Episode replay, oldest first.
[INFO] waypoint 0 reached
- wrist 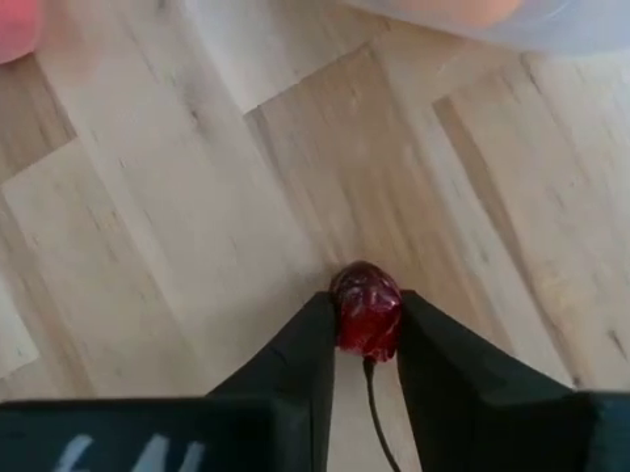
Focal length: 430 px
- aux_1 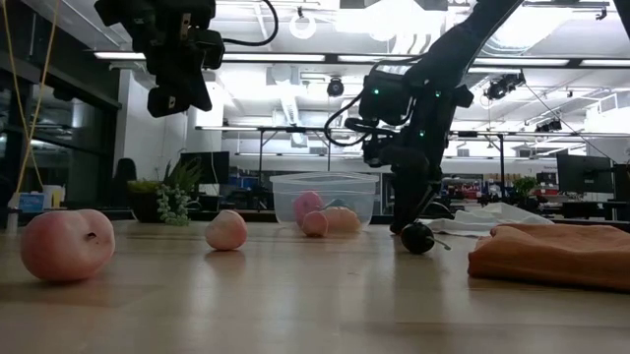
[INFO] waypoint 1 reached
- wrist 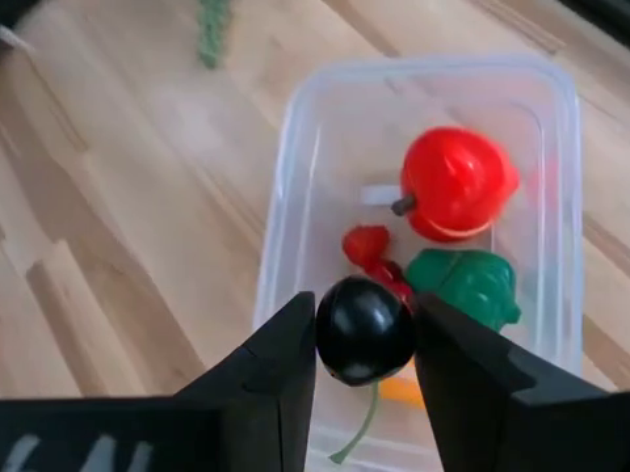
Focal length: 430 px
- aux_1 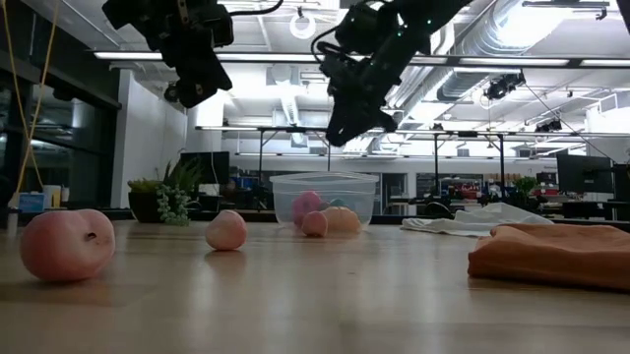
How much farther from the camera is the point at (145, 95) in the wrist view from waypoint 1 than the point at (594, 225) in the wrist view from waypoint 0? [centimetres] 24.4
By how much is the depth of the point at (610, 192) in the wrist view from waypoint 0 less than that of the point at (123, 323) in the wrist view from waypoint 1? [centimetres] 20.3
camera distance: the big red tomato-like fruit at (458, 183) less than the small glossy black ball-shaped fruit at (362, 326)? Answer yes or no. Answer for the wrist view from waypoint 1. no
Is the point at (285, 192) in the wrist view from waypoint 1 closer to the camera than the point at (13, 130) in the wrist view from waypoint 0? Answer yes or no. no
